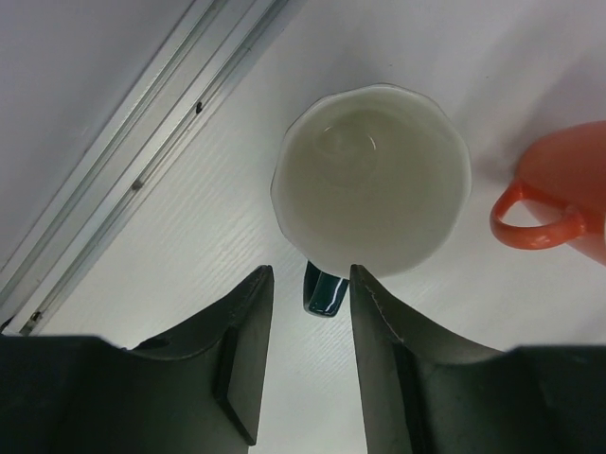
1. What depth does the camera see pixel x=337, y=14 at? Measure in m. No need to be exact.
About 0.23 meters
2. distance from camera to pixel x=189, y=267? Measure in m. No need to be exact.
About 0.28 meters
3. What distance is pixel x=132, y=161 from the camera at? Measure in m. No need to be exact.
About 0.28 meters
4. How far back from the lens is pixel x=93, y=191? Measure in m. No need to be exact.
About 0.29 meters
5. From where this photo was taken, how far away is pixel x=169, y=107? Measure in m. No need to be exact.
About 0.26 meters
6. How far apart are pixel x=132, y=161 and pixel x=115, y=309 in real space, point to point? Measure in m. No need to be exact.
About 0.12 meters
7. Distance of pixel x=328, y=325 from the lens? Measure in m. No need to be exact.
About 0.30 meters
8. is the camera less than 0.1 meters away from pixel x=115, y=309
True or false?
False
